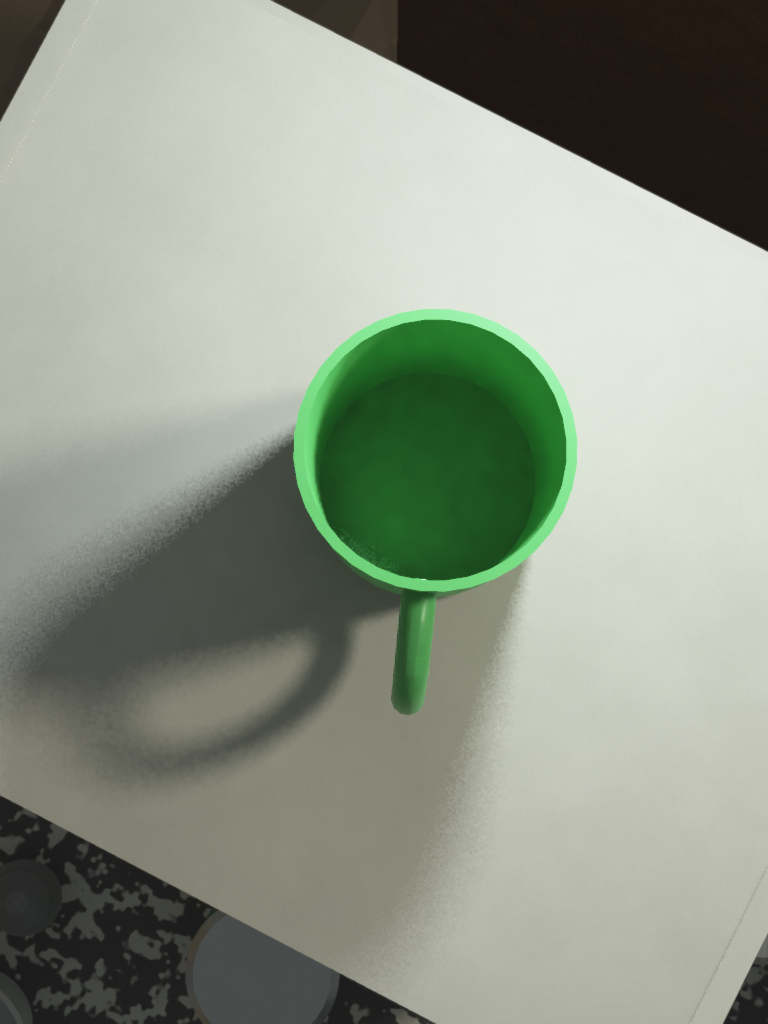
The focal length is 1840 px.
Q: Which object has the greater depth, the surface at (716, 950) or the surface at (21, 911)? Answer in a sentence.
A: Comparing the surface at (21, 911) and the surface at (716, 950), the more distant object is the surface at (21, 911).
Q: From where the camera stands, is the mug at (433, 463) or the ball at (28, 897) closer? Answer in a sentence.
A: Out of the mug at (433, 463) and the ball at (28, 897), closest to the camera is the mug.
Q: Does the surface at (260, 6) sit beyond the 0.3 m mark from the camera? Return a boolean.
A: True
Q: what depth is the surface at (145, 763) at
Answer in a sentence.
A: The surface at (145, 763) appears at a camera distance of 0.616 m.
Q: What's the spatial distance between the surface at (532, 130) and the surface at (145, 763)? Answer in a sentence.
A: A string stretched from the surface at (532, 130) to the surface at (145, 763) would measure 1.029 m.
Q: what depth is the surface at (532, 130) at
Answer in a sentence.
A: The camera is separated from the surface at (532, 130) by 1.540 m.
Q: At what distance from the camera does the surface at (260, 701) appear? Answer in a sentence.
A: The distance between the camera and the surface at (260, 701) comes out to 0.617 m.
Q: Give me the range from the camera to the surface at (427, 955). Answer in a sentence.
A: The depth of the surface at (427, 955) is 0.612 m.
